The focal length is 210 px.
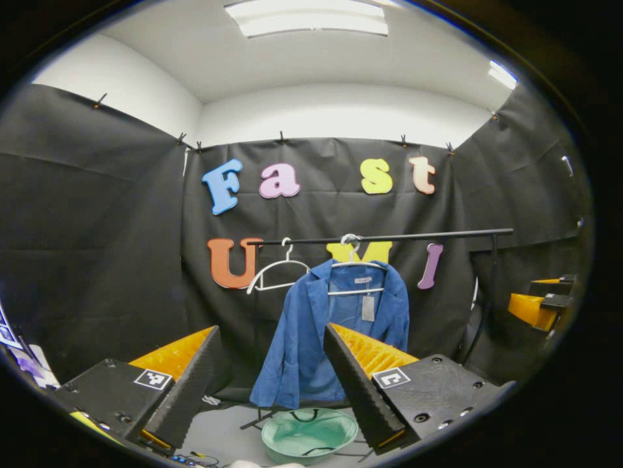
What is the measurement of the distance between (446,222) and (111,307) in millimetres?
1688

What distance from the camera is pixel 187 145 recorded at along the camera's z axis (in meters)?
1.066

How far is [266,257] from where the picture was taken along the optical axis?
1048 millimetres

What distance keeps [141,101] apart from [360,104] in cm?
192.5

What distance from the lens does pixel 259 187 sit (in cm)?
110.2

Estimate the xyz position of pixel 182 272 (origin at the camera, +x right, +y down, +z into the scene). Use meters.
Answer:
(-0.724, 0.253, 0.990)

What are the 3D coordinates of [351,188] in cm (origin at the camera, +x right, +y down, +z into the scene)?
(22.3, -27.5, 109.2)

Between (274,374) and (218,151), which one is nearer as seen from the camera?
(274,374)

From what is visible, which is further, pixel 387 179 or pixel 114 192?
pixel 387 179

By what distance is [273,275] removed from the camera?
1031mm

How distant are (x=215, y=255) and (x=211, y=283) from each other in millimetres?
177

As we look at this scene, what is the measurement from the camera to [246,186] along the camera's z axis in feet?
3.610

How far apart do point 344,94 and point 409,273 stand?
1891 millimetres

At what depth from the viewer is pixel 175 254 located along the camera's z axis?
93.3 centimetres

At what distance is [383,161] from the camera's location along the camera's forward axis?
110.4 centimetres

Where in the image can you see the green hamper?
(308, 434)

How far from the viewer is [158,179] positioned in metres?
0.841
